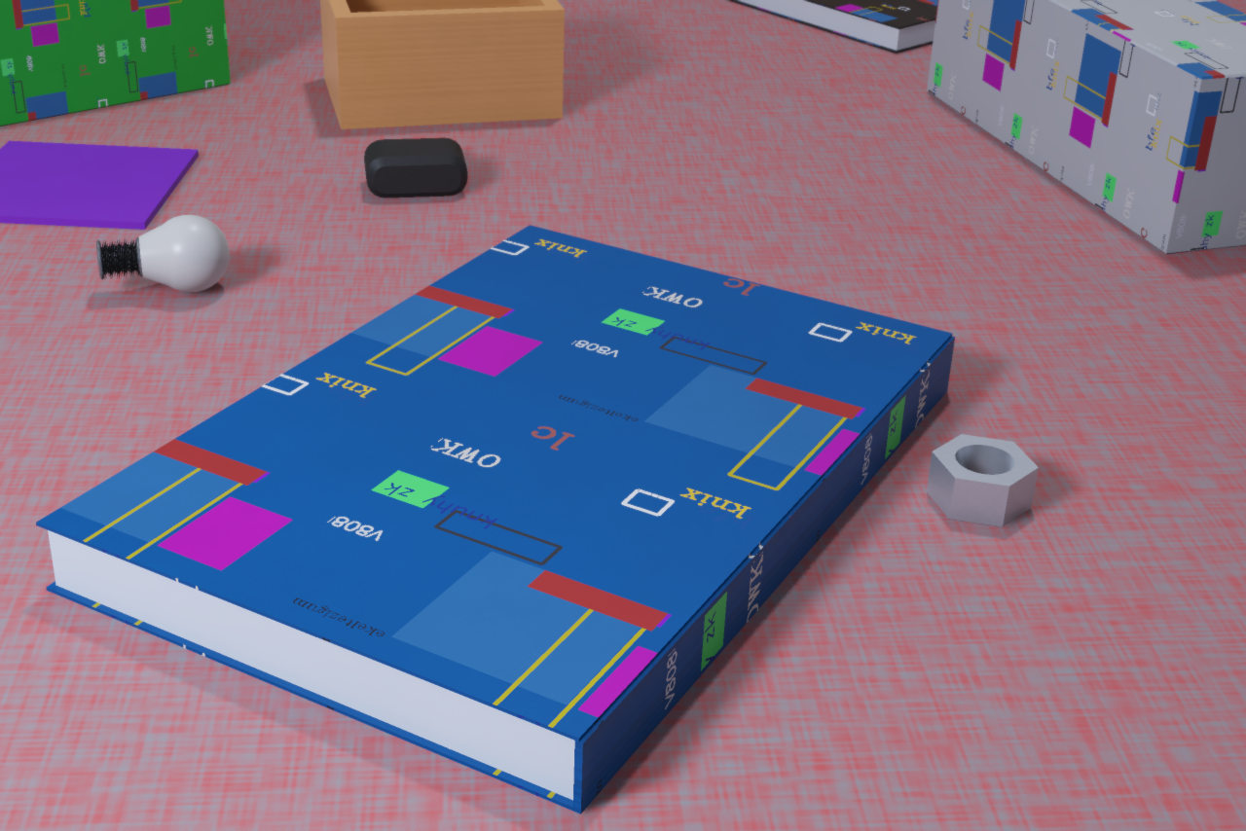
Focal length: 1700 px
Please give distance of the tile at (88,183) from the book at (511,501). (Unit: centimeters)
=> 31.1 cm.
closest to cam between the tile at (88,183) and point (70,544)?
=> Point (70,544).
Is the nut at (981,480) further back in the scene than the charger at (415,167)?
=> No.
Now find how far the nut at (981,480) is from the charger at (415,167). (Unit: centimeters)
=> 28.8 cm.
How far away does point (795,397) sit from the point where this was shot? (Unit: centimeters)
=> 49.3 cm.
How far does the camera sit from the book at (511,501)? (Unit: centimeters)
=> 43.8 cm.
